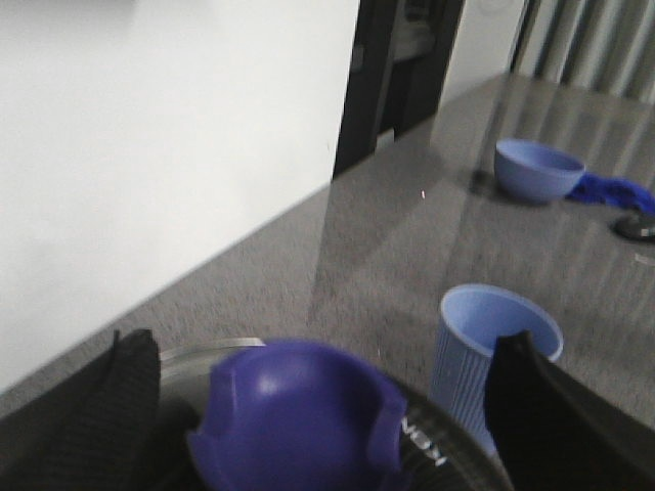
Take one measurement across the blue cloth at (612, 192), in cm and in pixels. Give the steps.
Real span ≈ 5.1 cm
Endpoints: (610, 205), (615, 178)
Apparent span = sqrt((615 - 610)^2 + (205 - 178)^2) = 27 px
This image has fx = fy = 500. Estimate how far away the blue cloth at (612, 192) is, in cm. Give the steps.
Distance from the camera = focal length * real span / apparent span = 500 * 5.1 / 27 = 94.4 cm
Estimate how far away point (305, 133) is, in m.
0.661
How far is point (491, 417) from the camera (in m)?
0.099
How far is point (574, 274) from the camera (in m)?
0.659
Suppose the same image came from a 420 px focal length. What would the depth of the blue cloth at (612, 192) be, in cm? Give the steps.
Distance from the camera = focal length * real span / apparent span = 420 * 5.1 / 27 = 79.3 cm
